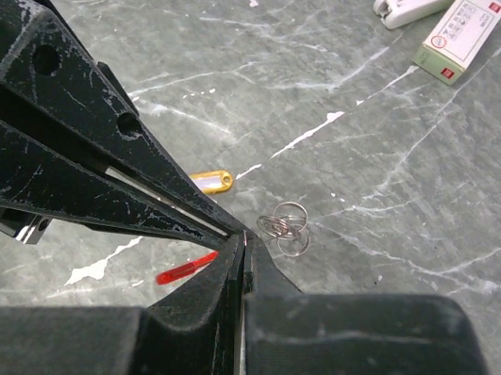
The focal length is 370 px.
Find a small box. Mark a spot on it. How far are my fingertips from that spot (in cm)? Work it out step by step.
Where the fingertips would meet: at (254, 240), depth ~ 14.9 cm
Small box: at (446, 54), depth ~ 40.7 cm
Forward = object depth - fingertip depth = 40.7 - 14.9 = 25.8 cm
Right of the fingertips ~ 20.8 cm
Down from the fingertips ~ -17.6 cm
Distance = sqrt(forward**2 + right**2 + down**2) = sqrt(25.8**2 + 20.8**2 + (-17.6)**2) = 37.5 cm
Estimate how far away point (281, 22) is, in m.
0.446
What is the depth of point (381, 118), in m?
0.414
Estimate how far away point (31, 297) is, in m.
0.329
